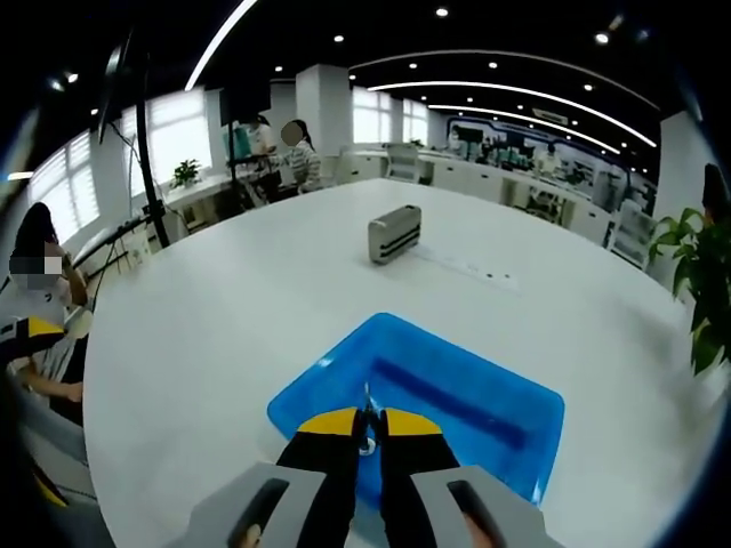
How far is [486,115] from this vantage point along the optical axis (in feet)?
14.777

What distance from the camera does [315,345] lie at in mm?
235

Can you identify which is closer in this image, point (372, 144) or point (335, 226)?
point (335, 226)

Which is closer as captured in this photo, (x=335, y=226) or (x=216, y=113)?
(x=335, y=226)

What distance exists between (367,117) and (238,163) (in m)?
4.803

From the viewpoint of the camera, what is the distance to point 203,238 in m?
0.499

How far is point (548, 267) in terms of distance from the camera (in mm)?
373

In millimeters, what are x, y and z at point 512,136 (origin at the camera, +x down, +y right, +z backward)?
(-3310, 3064, -3665)

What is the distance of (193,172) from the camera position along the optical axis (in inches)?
82.47

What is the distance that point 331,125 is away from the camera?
3.418m

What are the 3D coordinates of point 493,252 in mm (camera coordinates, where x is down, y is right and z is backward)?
(-74, 238, -410)

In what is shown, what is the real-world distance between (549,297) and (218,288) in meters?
0.508

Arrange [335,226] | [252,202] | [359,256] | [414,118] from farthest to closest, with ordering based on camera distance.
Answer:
[414,118], [252,202], [335,226], [359,256]

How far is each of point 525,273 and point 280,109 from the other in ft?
16.686

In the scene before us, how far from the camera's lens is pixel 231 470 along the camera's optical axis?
0.123 meters

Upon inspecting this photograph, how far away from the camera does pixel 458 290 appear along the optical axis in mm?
311

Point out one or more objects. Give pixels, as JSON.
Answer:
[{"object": "tweezers", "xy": [366, 402]}]

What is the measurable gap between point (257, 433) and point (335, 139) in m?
4.520
